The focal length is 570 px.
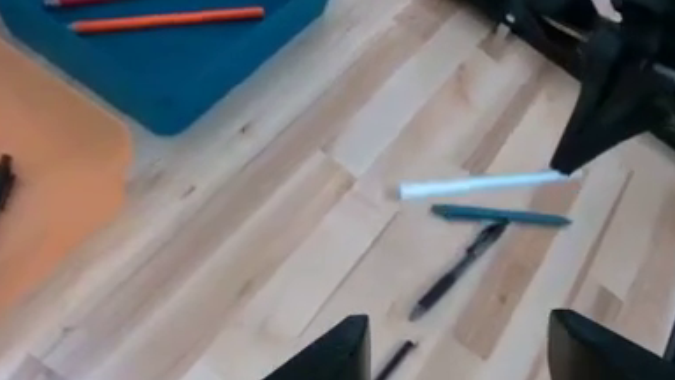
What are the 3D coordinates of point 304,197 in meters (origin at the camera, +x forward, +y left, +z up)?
(0.487, 0.026, -0.007)

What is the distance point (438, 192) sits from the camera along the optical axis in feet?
1.704

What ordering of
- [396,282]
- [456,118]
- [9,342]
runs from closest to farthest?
[9,342] → [396,282] → [456,118]

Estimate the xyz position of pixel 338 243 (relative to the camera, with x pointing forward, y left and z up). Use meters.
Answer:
(0.471, -0.002, -0.045)

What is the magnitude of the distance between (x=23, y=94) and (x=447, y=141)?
0.351 metres

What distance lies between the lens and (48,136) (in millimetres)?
455

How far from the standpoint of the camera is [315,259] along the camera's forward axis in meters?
0.459

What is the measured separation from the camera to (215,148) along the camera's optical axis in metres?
0.493

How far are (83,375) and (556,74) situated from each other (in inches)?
21.99

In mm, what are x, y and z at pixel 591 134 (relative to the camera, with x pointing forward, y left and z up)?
(338, -156, 34)

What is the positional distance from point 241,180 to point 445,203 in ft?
0.594

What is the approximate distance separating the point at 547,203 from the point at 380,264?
0.635 feet

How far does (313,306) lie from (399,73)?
27.0cm

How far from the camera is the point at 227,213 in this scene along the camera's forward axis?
0.464m

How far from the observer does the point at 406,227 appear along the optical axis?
49.4 cm

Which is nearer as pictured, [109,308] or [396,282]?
[109,308]

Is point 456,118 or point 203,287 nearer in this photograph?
point 203,287

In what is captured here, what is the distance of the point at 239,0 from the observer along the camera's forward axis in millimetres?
584

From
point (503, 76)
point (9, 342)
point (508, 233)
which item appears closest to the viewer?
point (9, 342)

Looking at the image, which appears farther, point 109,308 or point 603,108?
point 109,308

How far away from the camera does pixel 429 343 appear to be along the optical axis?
44.1 cm

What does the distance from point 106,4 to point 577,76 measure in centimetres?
49.6

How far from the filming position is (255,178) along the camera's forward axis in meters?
0.487
